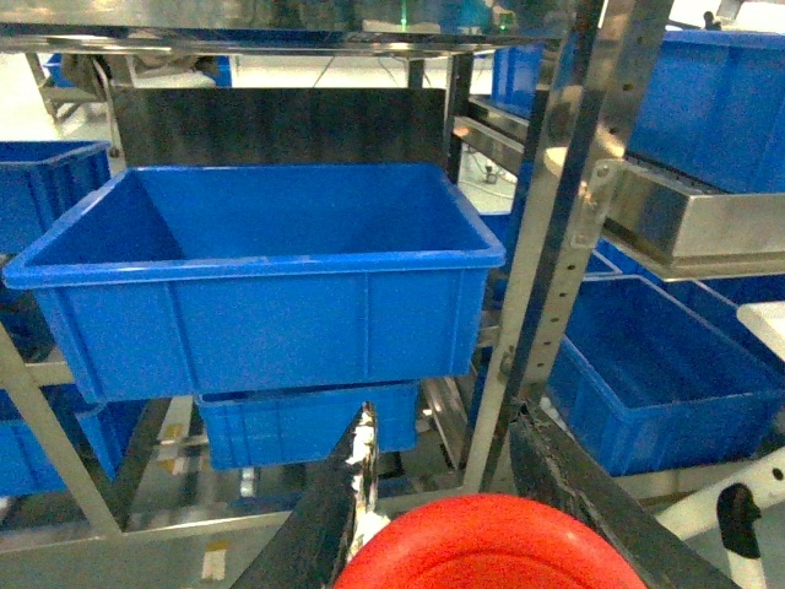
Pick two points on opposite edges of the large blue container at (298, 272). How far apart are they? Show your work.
Physical span ≈ 43.9 cm
Endpoints: (32, 291), (502, 259)
Apparent span = √((502 - 32)² + (291 - 259)²) = 471 px
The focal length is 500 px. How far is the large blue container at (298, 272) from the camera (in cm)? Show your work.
Distance = focal length × physical span / apparent span = 500 × 43.9 / 471 = 46.6 cm
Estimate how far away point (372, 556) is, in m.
0.066
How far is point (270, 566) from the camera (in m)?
0.061
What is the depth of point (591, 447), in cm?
90.6
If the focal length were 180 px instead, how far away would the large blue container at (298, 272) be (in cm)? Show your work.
Distance = focal length × physical span / apparent span = 180 × 43.9 / 471 = 16.8 cm
